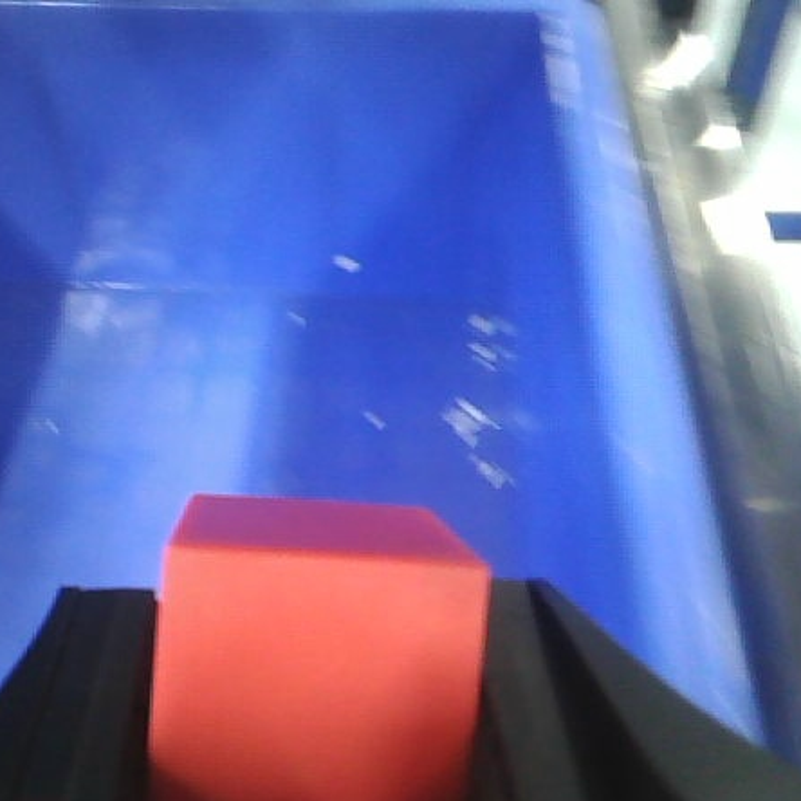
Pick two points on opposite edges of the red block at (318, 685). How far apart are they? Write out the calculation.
Physical span ≈ 3.4 cm
Edge pixels: (154, 675), (476, 696)
Span in the image = √((476 - 154)² + (696 - 675)²) = 323 px
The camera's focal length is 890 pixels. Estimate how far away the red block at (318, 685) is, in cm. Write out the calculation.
Depth = focal length · physical span / span in the image = 890 · 3.4 / 323 = 9.4 cm
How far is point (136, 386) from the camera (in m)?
0.468
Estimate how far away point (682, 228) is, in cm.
51.9
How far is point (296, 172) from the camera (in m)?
0.449
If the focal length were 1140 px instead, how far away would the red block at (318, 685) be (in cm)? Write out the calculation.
Depth = focal length · physical span / span in the image = 1140 · 3.4 / 323 = 12.0 cm
